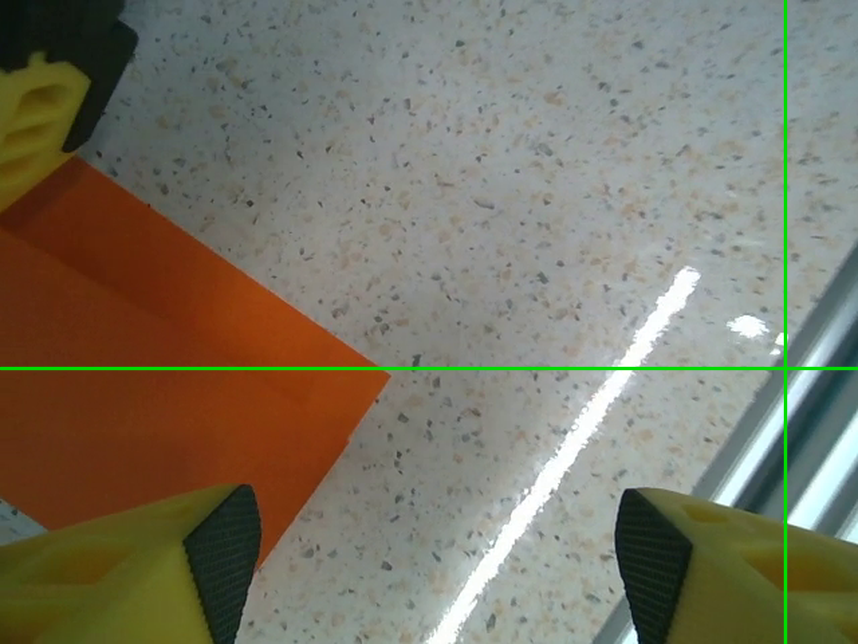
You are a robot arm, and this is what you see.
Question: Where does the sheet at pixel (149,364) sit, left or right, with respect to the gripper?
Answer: Left.

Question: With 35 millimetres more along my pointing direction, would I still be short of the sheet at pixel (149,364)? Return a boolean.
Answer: True

